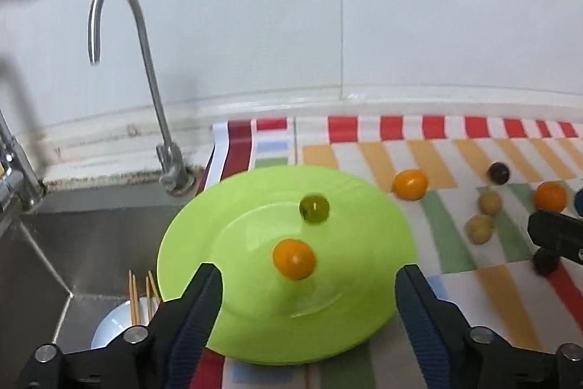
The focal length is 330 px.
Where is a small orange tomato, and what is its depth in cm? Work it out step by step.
Location: (410, 184)
Edges: (392, 185), (428, 185)
Apparent span = 428 - 392 = 36 px
Actual span ≈ 3.8 cm
Distance = focal length · actual span / apparent span = 330 · 3.8 / 36 = 34.8 cm
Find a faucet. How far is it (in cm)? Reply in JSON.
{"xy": [178, 179], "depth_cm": 37.6}
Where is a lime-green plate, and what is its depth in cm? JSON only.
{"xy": [274, 319], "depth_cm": 23.3}
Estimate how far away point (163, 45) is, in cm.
38.3
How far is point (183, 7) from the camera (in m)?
0.35
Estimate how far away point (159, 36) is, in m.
0.37
